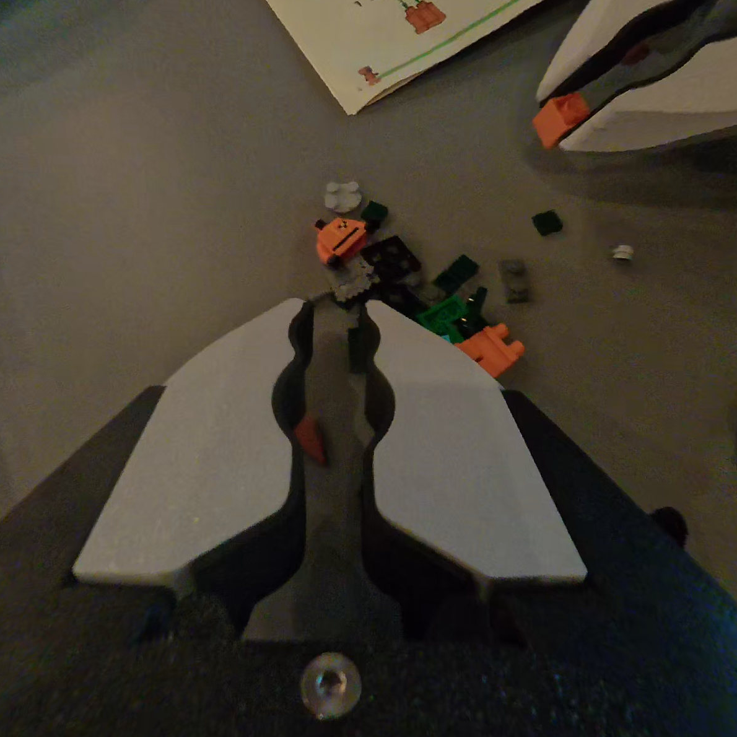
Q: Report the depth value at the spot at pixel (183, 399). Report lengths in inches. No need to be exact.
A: 4in
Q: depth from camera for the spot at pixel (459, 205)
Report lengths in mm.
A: 194mm
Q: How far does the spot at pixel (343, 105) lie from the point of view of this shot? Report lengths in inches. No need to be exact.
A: 8in
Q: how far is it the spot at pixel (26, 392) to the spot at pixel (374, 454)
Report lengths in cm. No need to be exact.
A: 15cm
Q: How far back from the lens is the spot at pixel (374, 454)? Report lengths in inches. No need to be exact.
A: 3in
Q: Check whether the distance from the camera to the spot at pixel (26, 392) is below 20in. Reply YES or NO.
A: YES
